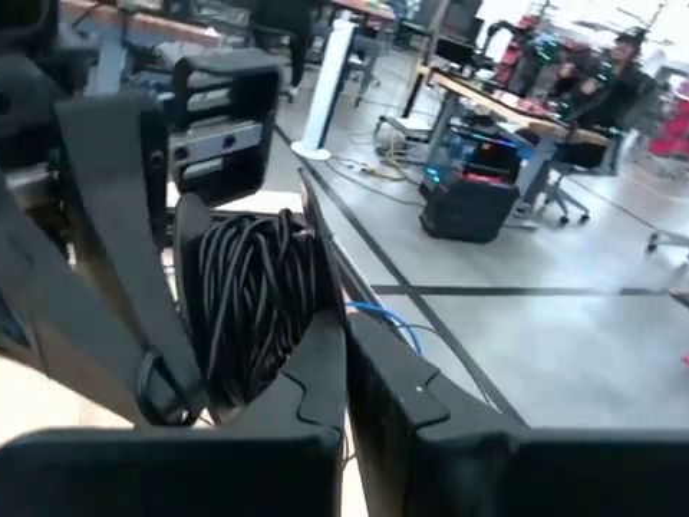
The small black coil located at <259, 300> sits 123 millimeters from the camera.
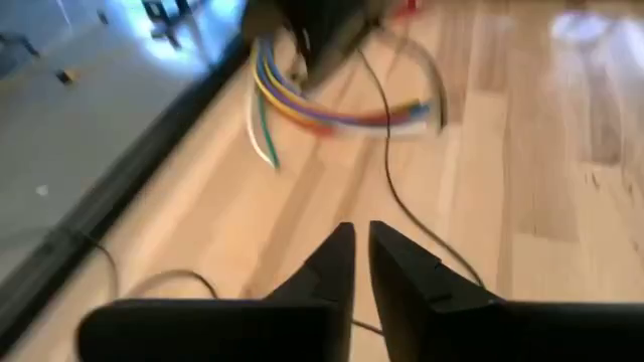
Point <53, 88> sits 2093 millimeters from the camera.
